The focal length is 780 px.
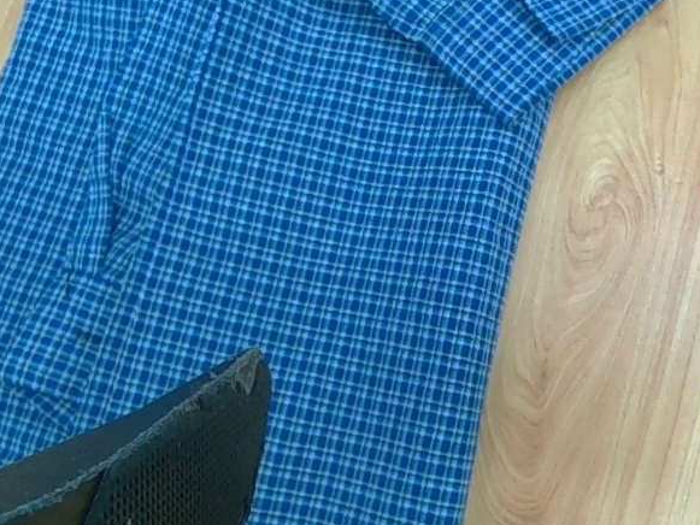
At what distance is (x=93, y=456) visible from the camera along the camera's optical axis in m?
0.101

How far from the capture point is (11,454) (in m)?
0.347

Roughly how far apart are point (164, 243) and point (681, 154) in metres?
0.217

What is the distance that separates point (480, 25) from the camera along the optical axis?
319 millimetres

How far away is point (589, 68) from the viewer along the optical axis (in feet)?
1.077

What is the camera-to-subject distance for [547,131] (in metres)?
0.327

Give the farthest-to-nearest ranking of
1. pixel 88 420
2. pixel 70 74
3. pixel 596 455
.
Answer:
1. pixel 70 74
2. pixel 88 420
3. pixel 596 455

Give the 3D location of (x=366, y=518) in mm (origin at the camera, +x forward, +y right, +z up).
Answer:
(299, 7, -97)

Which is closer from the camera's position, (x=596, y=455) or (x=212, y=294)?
(x=596, y=455)

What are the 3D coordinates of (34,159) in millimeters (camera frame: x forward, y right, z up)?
(373, -136, 45)

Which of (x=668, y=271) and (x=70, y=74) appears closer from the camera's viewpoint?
(x=668, y=271)

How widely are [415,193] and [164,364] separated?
0.121 m

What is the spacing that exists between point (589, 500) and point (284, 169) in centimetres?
18.2

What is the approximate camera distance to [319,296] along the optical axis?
0.327 meters

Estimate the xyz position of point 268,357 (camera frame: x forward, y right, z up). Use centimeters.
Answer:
(32.2, -3.1, -3.8)

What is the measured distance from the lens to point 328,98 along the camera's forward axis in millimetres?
340

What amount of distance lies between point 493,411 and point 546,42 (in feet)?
0.497

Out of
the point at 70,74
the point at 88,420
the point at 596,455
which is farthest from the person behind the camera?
the point at 70,74

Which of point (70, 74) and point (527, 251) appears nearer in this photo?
point (527, 251)

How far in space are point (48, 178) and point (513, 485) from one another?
241mm

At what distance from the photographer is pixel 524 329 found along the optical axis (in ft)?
1.023

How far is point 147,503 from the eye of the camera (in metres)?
0.102

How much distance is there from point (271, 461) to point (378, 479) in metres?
0.042
